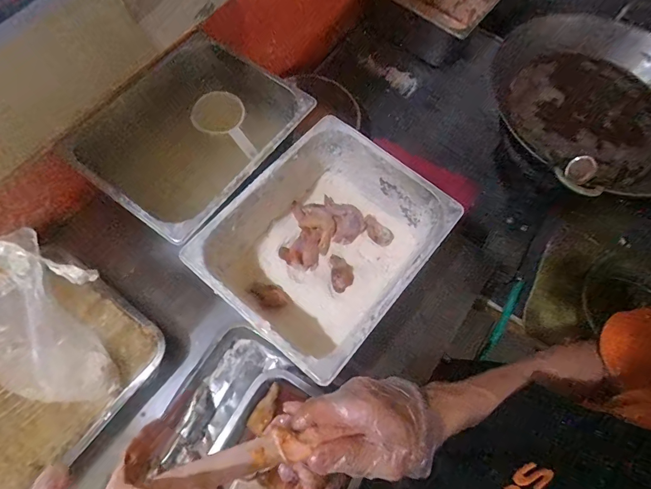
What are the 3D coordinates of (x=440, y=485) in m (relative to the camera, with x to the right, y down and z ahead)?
(0.119, 0.250, 0.399)

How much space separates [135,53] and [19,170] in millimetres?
242

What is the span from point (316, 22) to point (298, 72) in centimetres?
13.7

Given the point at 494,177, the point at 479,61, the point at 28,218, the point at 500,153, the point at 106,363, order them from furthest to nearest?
the point at 494,177 > the point at 500,153 > the point at 479,61 > the point at 28,218 > the point at 106,363

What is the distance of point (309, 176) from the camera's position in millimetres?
657

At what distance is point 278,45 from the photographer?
34.78 inches

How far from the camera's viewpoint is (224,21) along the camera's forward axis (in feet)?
2.957

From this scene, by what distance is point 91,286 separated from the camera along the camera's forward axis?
62.6 cm

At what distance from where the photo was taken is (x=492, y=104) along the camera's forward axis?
75.3 centimetres

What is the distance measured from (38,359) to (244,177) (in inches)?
13.49

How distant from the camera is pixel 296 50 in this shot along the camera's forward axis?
34.73 inches

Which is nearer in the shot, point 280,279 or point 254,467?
point 254,467

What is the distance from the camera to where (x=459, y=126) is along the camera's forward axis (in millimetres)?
929

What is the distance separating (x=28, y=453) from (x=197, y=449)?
0.693 ft

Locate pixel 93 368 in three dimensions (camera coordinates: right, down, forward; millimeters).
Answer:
(-303, 161, 501)

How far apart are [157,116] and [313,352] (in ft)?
1.540

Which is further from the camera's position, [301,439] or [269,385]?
[269,385]

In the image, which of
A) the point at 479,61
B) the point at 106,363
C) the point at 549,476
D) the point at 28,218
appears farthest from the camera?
the point at 479,61

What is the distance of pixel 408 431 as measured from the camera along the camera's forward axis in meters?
0.306

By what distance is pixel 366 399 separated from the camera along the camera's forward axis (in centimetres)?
30.5

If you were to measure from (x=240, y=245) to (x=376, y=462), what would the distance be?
0.386 meters

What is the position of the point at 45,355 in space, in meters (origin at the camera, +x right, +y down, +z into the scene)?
(-0.332, 0.132, 0.455)

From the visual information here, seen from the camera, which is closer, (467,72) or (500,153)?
(467,72)
